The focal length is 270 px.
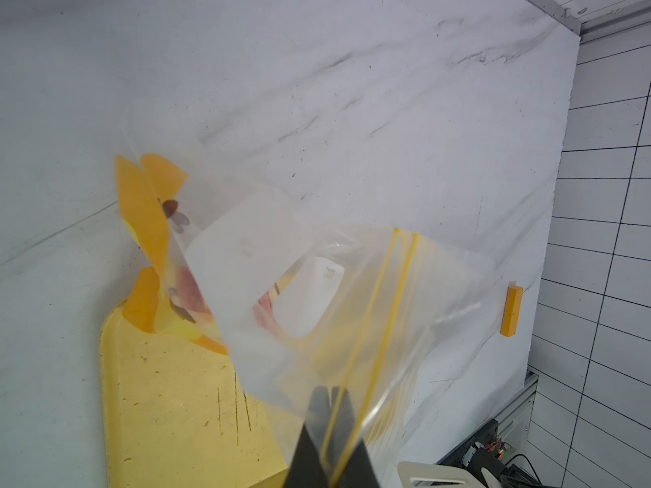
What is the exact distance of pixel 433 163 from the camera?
1.153ft

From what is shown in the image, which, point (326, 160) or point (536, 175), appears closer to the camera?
point (326, 160)

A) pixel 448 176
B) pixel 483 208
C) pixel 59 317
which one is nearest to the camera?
pixel 59 317

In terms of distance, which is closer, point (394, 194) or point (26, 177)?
point (26, 177)

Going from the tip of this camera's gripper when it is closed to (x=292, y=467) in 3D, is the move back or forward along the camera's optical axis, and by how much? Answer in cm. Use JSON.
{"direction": "back", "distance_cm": 3.1}

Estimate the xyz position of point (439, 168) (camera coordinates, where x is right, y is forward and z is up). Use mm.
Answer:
(149, 360, 92)

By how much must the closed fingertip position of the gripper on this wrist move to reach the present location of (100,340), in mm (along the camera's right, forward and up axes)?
(-158, 97, -12)

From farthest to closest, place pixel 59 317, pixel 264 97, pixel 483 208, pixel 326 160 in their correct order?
pixel 483 208 → pixel 326 160 → pixel 264 97 → pixel 59 317

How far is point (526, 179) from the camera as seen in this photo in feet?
1.618

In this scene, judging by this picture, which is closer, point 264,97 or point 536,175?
point 264,97

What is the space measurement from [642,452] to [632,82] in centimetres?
66.5

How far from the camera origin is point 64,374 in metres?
0.187

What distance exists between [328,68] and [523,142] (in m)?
0.393

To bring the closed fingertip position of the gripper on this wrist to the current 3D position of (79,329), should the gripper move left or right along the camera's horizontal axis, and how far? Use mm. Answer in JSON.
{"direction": "left", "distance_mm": 169}

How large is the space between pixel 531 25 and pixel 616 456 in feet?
2.617

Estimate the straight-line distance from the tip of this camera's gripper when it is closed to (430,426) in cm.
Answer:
47.2

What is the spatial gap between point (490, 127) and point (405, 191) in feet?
0.628

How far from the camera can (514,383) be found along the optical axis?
63.5 cm

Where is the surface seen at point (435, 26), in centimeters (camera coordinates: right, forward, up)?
(12.4, 31.2, 23.2)

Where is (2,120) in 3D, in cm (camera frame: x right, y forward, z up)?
(-18.1, 15.4, 6.5)

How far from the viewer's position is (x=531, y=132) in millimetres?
473

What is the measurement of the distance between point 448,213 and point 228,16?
0.329 meters

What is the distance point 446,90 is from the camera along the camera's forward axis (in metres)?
0.341

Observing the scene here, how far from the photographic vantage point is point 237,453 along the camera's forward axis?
0.268 m

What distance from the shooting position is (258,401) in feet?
0.891

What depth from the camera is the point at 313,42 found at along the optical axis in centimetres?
24.1

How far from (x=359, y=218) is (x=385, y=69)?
5.79 inches
